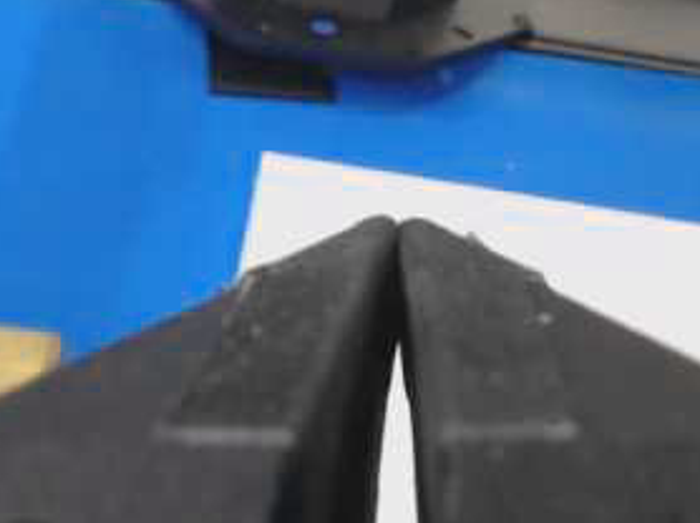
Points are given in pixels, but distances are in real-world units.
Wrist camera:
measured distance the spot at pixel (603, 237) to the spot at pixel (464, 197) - 59 millimetres
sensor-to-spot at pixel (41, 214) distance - 619 millimetres
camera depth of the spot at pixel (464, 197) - 675 millimetres
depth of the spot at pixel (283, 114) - 706 millimetres
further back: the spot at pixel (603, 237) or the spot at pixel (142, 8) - the spot at pixel (142, 8)
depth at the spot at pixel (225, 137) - 683 millimetres
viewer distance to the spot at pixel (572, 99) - 758 millimetres
